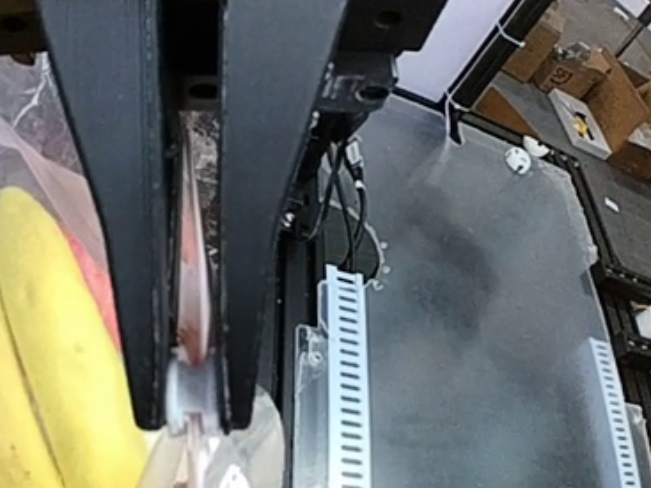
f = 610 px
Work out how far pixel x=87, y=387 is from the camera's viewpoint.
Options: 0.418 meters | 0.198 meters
0.198 meters
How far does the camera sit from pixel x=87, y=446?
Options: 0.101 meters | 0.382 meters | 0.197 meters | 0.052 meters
0.197 meters
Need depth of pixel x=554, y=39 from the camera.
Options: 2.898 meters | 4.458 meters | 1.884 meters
2.898 meters
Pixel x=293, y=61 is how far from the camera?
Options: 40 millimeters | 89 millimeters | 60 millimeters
89 millimeters
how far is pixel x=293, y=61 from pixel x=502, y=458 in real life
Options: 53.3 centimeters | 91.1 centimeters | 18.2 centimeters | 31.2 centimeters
53.3 centimeters
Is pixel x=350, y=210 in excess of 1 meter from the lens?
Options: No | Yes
No
